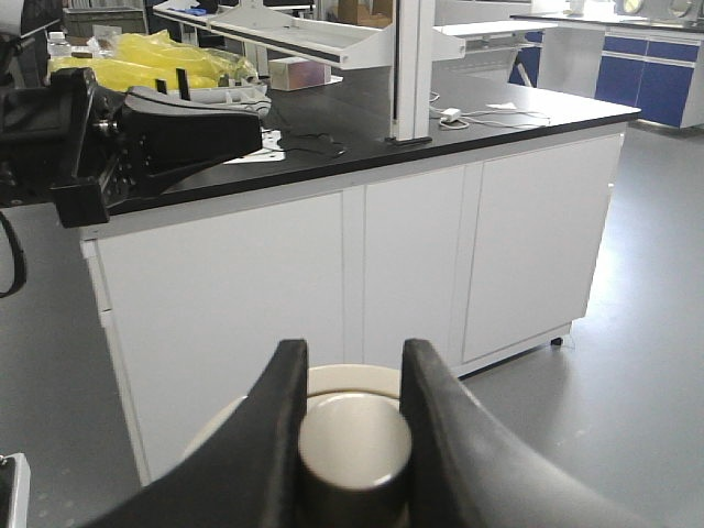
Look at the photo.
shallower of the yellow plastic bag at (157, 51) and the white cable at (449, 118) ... white cable
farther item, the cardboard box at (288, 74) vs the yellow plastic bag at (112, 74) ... cardboard box
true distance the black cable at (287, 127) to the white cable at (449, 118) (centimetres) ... 42.9
